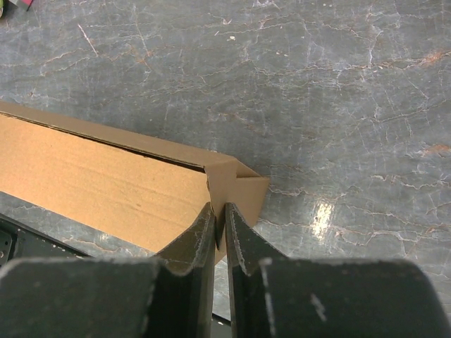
Input: How far is the box seen at 135,186 from where the fingertips are (cm)?
Output: Around 7 centimetres
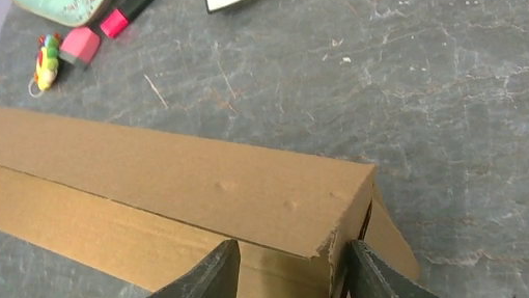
Input: How far is the cardboard seen at 49,194 from where the fingertips are (cm)?
Output: Around 15 centimetres
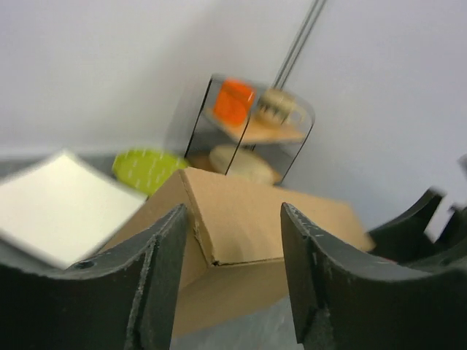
Input: How far is the box seen at 232,270 from where the fingertips are (cm)?
Output: Around 3 centimetres
